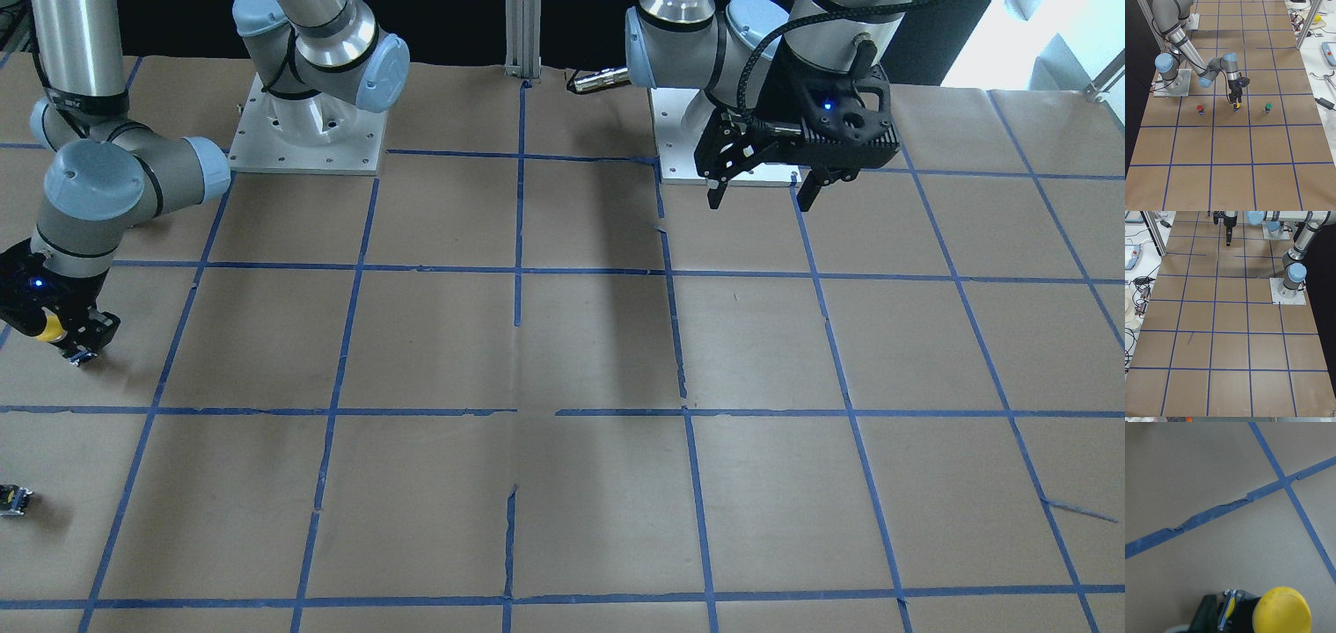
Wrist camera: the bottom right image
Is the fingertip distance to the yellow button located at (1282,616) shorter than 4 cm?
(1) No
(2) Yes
2

